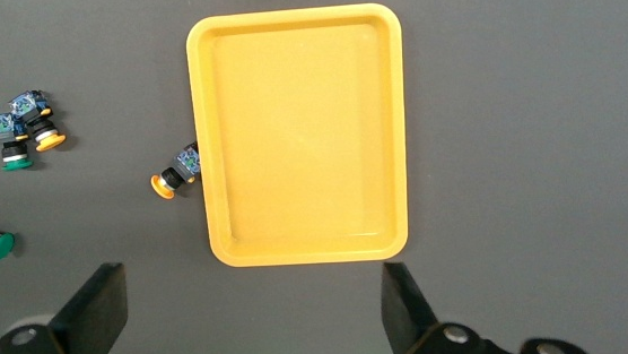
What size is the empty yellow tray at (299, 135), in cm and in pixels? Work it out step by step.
Actual span ≈ 33.5 cm
Edge pixels: (292, 11), (305, 264)
Span in the image = √((305 - 292)² + (264 - 11)²) = 253 px
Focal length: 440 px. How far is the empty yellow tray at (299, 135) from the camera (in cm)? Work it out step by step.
Depth = focal length × actual span / span in the image = 440 × 33.5 / 253 = 58.3 cm
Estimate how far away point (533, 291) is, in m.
0.61
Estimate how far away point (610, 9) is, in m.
0.54
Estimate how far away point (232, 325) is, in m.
0.65
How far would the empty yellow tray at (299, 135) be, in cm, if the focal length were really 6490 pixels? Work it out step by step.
Depth = focal length × actual span / span in the image = 6490 × 33.5 / 253 = 859.3 cm
